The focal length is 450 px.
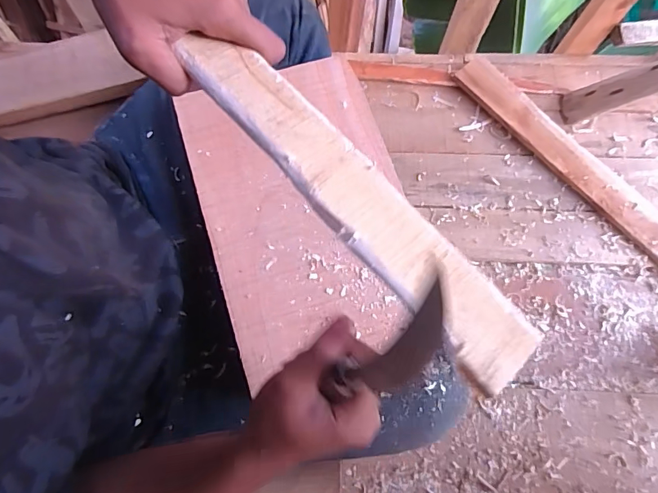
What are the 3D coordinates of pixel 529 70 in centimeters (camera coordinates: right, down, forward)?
(33.9, -29.9, 76.5)

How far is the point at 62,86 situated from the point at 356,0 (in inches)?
19.12

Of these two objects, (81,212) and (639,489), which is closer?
(81,212)

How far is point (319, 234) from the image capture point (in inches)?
18.00

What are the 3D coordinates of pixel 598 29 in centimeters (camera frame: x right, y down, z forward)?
(43.1, -34.7, 72.3)

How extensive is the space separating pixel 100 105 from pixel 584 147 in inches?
31.22

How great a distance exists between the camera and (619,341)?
643 mm

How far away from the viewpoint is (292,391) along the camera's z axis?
275mm

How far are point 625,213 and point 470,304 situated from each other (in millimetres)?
576

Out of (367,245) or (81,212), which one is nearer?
(367,245)

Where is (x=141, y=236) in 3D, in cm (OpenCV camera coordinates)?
(-19.2, -1.0, 46.3)

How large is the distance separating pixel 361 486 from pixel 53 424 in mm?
416

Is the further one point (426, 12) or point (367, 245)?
point (426, 12)

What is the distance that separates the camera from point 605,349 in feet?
2.101

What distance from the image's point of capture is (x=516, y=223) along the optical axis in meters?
0.695

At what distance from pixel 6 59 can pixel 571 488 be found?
1072mm

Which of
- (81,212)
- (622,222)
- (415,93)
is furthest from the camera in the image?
(415,93)

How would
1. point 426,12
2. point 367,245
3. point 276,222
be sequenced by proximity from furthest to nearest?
point 426,12, point 276,222, point 367,245

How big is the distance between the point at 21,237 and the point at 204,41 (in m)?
0.171

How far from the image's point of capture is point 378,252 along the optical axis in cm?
24.1

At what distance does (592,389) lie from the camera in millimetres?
623

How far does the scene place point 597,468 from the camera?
59.3 centimetres

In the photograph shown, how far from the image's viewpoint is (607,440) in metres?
0.602
